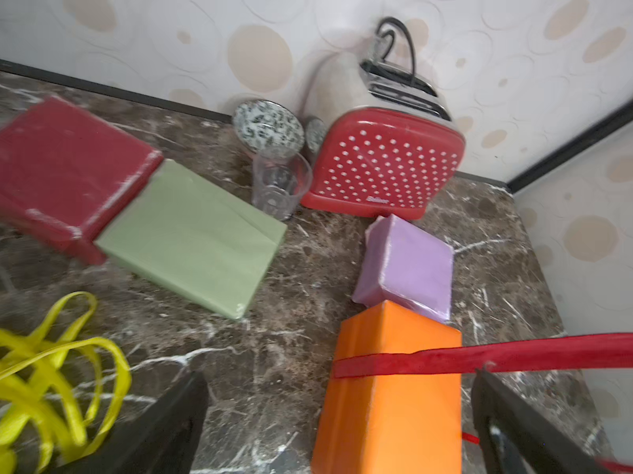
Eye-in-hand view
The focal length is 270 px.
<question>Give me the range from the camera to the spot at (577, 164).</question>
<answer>24.7 in.</answer>
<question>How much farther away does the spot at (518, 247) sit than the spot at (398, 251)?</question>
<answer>9.0 in.</answer>
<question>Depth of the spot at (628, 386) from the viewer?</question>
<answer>20.2 in.</answer>
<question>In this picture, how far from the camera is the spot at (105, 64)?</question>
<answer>17.6 in.</answer>
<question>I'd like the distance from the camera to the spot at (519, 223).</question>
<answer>26.7 in.</answer>
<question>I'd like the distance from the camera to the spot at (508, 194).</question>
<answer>28.2 in.</answer>
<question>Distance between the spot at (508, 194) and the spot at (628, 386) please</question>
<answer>18.8 in.</answer>
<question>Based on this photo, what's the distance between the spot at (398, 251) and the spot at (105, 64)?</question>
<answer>21.2 in.</answer>
